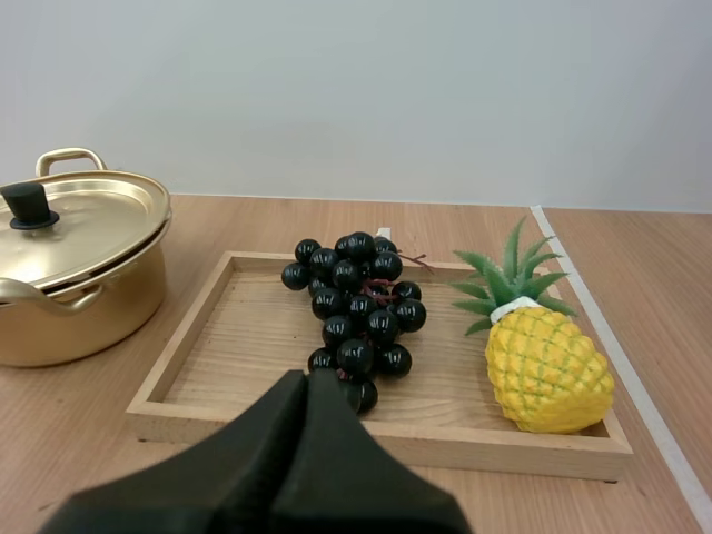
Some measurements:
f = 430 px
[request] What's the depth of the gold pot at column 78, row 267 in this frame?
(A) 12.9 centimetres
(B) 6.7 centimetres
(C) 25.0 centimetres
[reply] C
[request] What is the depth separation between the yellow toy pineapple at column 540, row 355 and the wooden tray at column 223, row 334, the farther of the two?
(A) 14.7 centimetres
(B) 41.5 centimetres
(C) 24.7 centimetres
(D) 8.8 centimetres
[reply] D
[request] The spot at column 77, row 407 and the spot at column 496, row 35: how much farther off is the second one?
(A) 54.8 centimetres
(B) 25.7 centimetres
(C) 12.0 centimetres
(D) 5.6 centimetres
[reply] C
